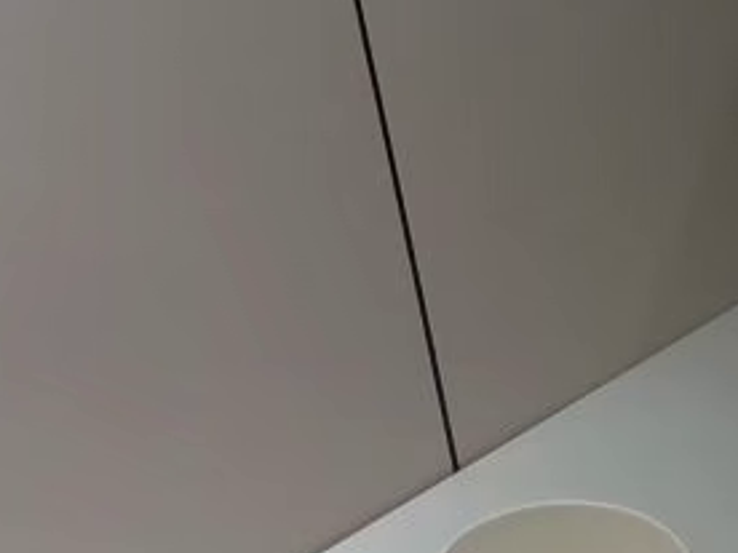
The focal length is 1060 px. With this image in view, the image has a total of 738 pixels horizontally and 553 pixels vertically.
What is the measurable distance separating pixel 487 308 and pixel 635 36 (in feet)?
0.63

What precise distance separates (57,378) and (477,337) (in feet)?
0.87

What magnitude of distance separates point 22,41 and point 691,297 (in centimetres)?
49.5

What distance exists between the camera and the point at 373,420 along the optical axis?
610 mm

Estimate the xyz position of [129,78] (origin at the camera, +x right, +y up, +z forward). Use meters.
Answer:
(-0.112, 0.092, 0.484)

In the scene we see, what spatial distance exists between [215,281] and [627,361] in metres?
0.32

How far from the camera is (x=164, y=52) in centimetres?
49.2

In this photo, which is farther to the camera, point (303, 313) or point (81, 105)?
point (303, 313)

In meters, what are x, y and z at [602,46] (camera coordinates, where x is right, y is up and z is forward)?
(0.137, 0.138, 0.663)

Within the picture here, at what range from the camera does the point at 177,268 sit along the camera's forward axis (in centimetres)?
51.7

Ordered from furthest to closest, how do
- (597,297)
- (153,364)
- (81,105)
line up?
(597,297) > (153,364) > (81,105)

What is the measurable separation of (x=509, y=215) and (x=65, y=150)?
281mm

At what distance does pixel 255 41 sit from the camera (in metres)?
0.52

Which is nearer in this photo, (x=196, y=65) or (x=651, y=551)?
(x=651, y=551)

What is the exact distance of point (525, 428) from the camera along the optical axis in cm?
68.4

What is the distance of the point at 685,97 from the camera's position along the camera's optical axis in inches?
28.17

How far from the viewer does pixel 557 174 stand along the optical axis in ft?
2.17

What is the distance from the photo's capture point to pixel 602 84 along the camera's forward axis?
2.196 ft

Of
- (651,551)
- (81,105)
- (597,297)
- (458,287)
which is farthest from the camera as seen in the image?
(597,297)

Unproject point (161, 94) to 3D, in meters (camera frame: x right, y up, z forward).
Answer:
(-0.099, 0.086, 0.495)

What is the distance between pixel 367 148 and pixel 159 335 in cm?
15.3

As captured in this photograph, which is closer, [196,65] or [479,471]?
[196,65]

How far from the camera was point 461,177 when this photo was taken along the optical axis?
61.6cm
